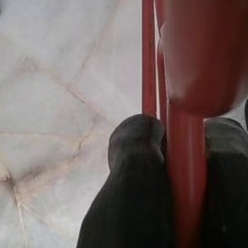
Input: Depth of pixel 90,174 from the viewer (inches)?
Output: 25.5 inches from the camera.
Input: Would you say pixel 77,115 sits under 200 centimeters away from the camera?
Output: yes
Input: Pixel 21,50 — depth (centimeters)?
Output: 64.3 centimeters.
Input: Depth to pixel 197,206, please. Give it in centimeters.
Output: The depth is 6.5 centimeters.
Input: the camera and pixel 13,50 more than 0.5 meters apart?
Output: yes
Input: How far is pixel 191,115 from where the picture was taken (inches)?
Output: 2.8 inches.
